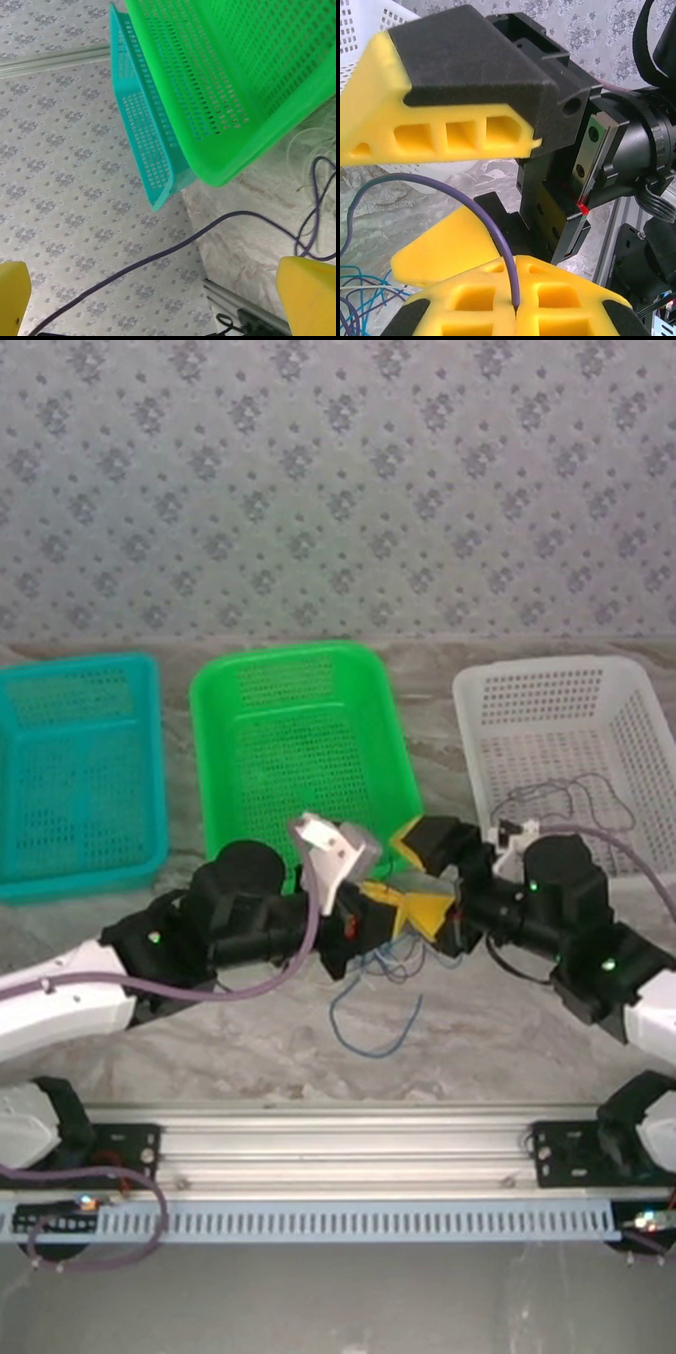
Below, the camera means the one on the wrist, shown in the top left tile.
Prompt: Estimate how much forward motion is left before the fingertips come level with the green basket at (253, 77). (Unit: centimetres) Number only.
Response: 26.0

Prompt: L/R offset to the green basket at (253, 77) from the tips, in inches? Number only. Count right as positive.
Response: 4.7

